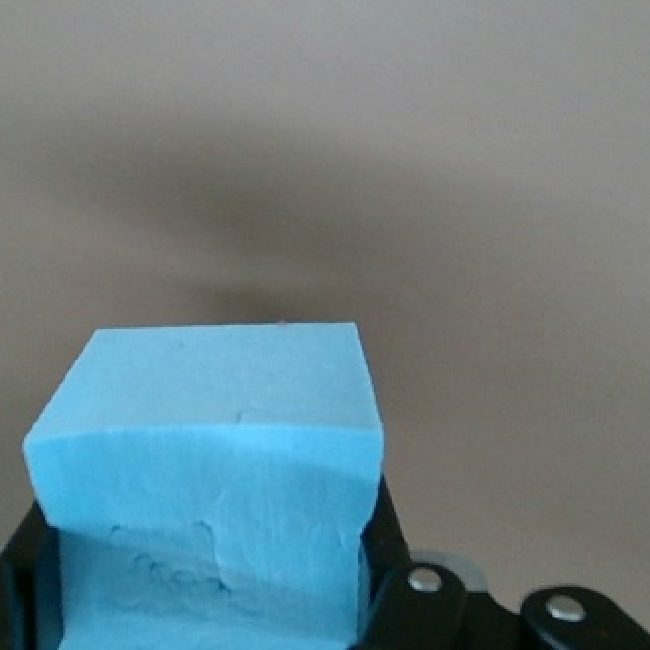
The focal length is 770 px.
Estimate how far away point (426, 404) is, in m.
0.314
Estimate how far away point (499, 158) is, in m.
0.289
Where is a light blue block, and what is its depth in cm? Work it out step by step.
Pixel: (205, 457)
Opposite edges: (40, 503), (373, 503)
Span in the image = 373 − 40 = 333 px
Actual span ≈ 5.8 cm
Depth = focal length × actual span / span in the image = 770 × 5.8 / 333 = 13.4 cm
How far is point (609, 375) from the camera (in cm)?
31.0
